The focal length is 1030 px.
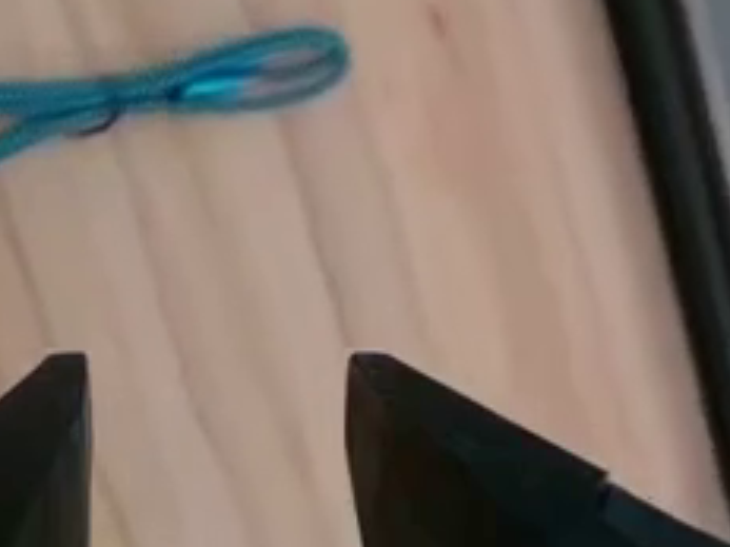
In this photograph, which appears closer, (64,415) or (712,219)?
(64,415)

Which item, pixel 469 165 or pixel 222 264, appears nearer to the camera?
pixel 222 264

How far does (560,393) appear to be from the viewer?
15.86 inches

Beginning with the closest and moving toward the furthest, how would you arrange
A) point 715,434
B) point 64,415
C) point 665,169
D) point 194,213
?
point 64,415 → point 194,213 → point 665,169 → point 715,434

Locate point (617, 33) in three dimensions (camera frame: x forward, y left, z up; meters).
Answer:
(0.397, -0.089, 0.088)

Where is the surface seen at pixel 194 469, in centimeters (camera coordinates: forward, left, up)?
(33.8, 5.7, -6.5)

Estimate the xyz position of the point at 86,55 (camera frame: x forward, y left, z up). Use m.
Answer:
(0.306, 0.086, 0.068)

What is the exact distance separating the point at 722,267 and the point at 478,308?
96mm

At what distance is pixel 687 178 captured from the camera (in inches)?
15.96

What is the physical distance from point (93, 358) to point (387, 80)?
0.136m

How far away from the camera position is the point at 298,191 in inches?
13.58

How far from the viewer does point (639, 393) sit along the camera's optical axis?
0.419m

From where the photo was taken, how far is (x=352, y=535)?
0.369m

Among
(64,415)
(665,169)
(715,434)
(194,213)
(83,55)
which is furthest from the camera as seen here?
(715,434)

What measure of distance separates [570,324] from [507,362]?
0.096 ft

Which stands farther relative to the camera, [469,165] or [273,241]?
[469,165]

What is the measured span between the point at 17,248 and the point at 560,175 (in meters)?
0.198

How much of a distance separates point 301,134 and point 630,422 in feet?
0.566

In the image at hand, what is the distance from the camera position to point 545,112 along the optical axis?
38.7 cm

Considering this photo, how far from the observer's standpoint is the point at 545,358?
1.306 feet

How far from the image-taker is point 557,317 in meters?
0.399

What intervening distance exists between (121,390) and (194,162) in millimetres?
77

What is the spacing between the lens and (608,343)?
41.1 cm
